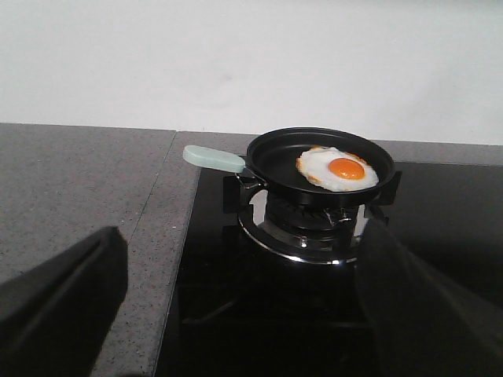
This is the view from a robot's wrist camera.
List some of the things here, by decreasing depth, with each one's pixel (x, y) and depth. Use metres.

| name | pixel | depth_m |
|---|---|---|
| black frying pan | [271, 157] | 0.482 |
| fried egg | [332, 169] | 0.435 |
| black gas stove | [240, 306] | 0.350 |

